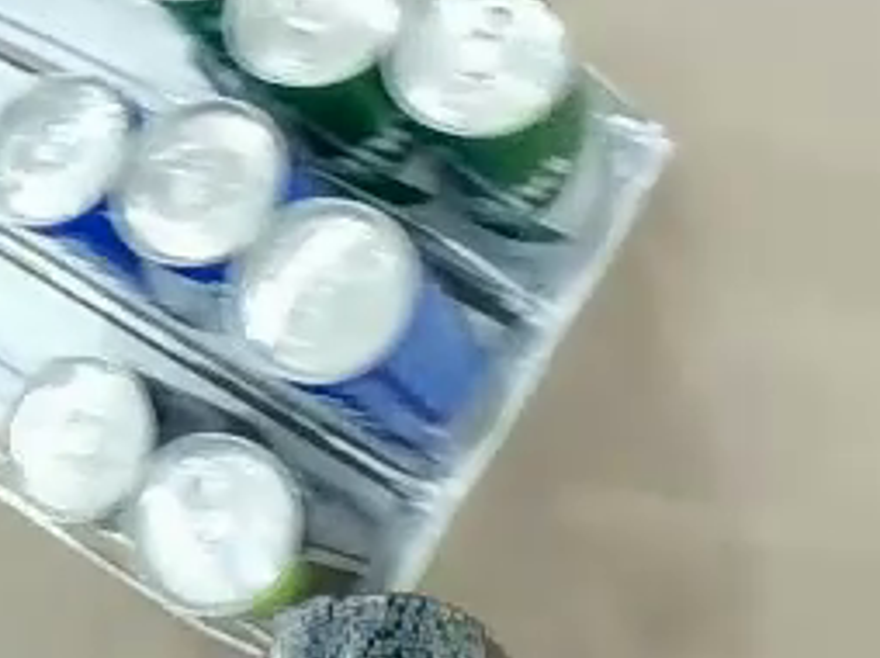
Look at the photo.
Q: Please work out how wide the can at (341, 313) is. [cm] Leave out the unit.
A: 4.6
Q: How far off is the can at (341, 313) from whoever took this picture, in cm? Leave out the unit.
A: 32.9
